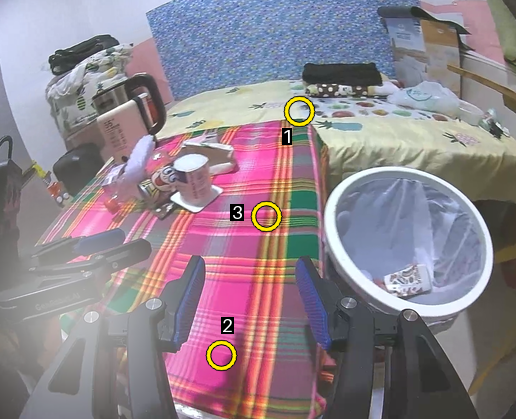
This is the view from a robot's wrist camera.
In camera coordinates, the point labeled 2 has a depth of 15.0 centimetres.
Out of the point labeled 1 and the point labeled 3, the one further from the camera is the point labeled 1.
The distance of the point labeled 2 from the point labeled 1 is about 84.8 centimetres.
